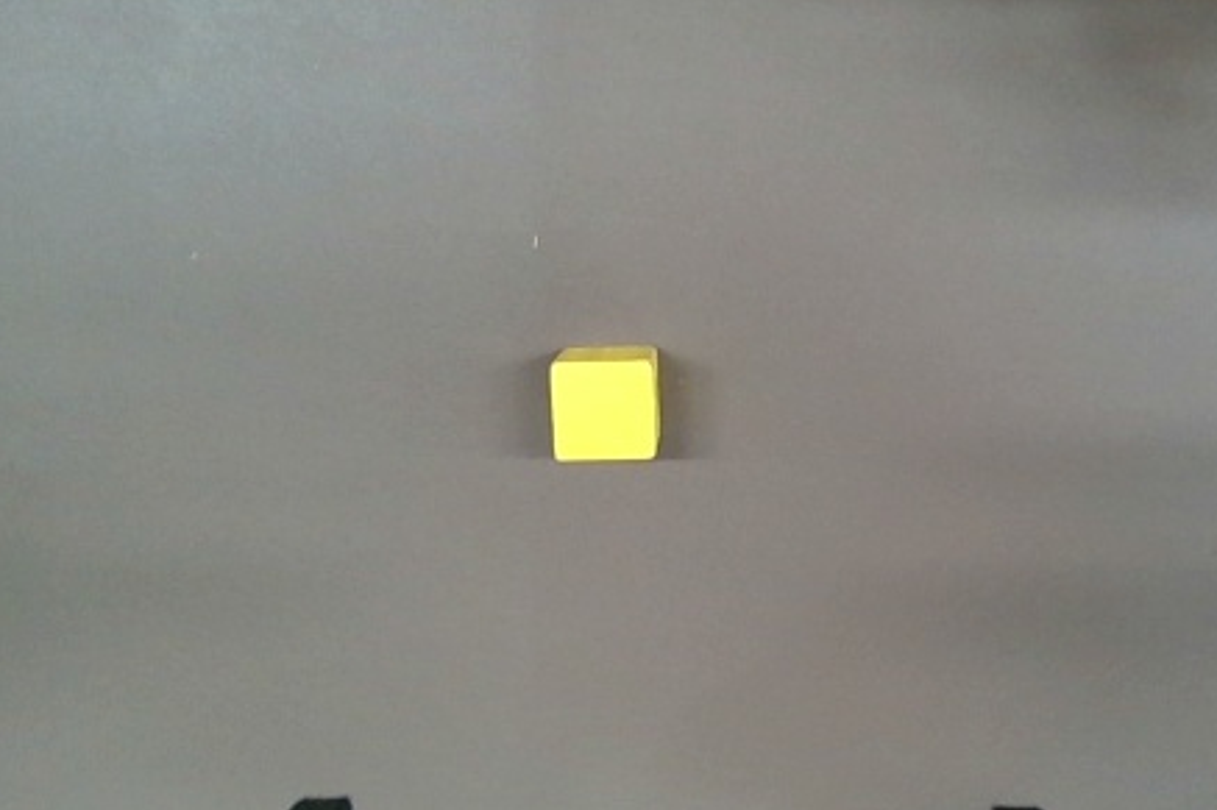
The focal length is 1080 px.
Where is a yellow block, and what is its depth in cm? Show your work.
Pixel: (600, 388)
Endpoints: (605, 346), (605, 460)
Span in the image = 460 - 346 = 114 px
Actual span: about 5.6 cm
Depth = focal length * actual span / span in the image = 1080 * 5.6 / 114 = 53.1 cm
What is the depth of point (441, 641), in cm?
59.6
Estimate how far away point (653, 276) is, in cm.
55.4
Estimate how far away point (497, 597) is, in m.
0.591
